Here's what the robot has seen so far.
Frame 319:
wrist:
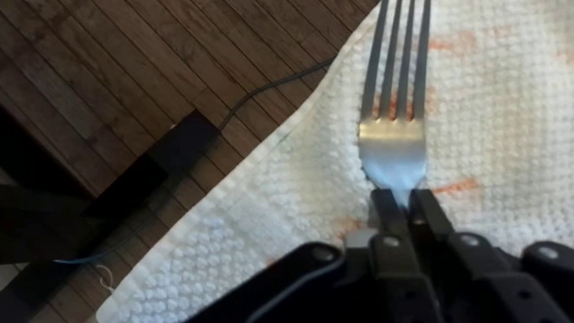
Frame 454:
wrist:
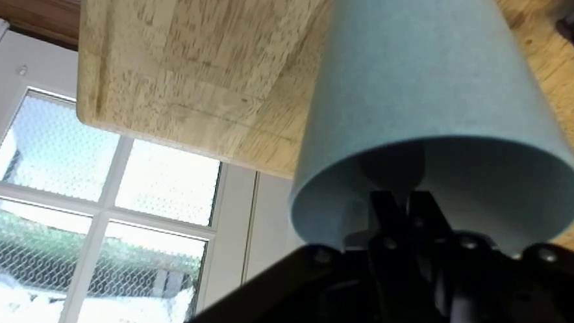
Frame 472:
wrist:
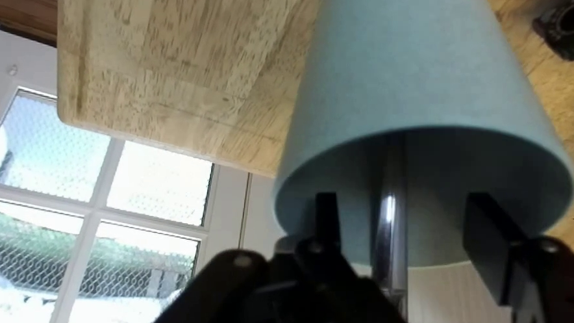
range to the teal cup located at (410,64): 12.3 cm
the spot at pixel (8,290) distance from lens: 124.3 cm
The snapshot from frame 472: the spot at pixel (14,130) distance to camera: 143.3 cm
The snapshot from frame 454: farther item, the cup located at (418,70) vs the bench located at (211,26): the bench
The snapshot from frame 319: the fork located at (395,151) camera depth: 18.9 cm
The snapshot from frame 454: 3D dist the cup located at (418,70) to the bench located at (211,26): 16.2 cm
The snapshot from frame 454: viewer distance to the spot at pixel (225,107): 31.5 cm
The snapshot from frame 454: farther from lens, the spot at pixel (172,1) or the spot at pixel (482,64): the spot at pixel (172,1)
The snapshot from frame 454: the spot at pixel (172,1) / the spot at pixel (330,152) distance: 16.2 cm
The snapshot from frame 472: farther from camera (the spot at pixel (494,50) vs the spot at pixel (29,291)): the spot at pixel (29,291)
